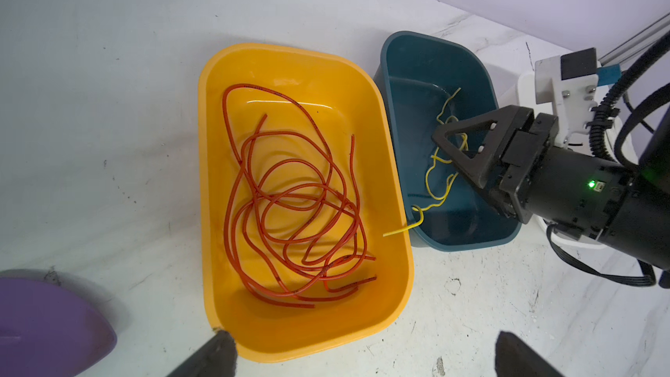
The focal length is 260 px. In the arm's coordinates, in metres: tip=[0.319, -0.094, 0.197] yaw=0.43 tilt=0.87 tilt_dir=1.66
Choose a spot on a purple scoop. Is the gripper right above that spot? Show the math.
Purple scoop: pixel (58, 335)
Going straight down, the gripper lands at: (301, 321)
Offset right in the image: about -0.163 m
Offset up in the image: about -0.005 m
Image right, in the arm's axes = (cos(yaw), sin(yaw)) = (cos(0.43), sin(0.43)) = (0.909, 0.417)
Image up, in the arm's axes = (-sin(yaw), cos(yaw)) = (-0.417, 0.909)
Move = offset right * image right + offset up * image up = -0.163 * (0.909, 0.417) + (-0.005) * (-0.417, 0.909) = (-0.146, -0.073) m
Target = tip + move = (0.319, -0.094) + (-0.146, -0.073) = (0.173, -0.167) m
Length of the move = sqrt((-0.146)^2 + (-0.073)^2) = 0.163 m
Lined up (within 0.02 m)? 0.163 >= 0.02, so no
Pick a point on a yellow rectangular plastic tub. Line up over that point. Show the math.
Yellow rectangular plastic tub: pixel (277, 334)
Going straight down, the gripper lands at: (301, 321)
Offset right in the image: about -0.020 m
Offset up in the image: about -0.007 m
Image right, in the arm's axes = (cos(yaw), sin(yaw)) = (cos(0.43), sin(0.43)) = (0.909, 0.417)
Image up, in the arm's axes = (-sin(yaw), cos(yaw)) = (-0.417, 0.909)
Move = offset right * image right + offset up * image up = -0.020 * (0.909, 0.417) + (-0.007) * (-0.417, 0.909) = (-0.015, -0.015) m
Target = tip + move = (0.319, -0.094) + (-0.015, -0.015) = (0.304, -0.109) m
Length of the move = sqrt((-0.015)^2 + (-0.015)^2) = 0.021 m
Lined up to begin with (within 0.02 m)? 0.021 >= 0.02, so no
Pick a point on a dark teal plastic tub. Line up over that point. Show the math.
Dark teal plastic tub: pixel (426, 66)
Going straight down, the gripper lands at: (301, 321)
Offset right in the image: about 0.151 m
Offset up in the image: about 0.308 m
Image right, in the arm's axes = (cos(yaw), sin(yaw)) = (cos(0.43), sin(0.43)) = (0.909, 0.417)
Image up, in the arm's axes = (-sin(yaw), cos(yaw)) = (-0.417, 0.909)
Move = offset right * image right + offset up * image up = 0.151 * (0.909, 0.417) + 0.308 * (-0.417, 0.909) = (0.009, 0.343) m
Target = tip + move = (0.319, -0.094) + (0.009, 0.343) = (0.328, 0.249) m
Length of the move = sqrt(0.009^2 + 0.343^2) = 0.343 m
Lined up to begin with (within 0.02 m)? 0.343 >= 0.02, so no
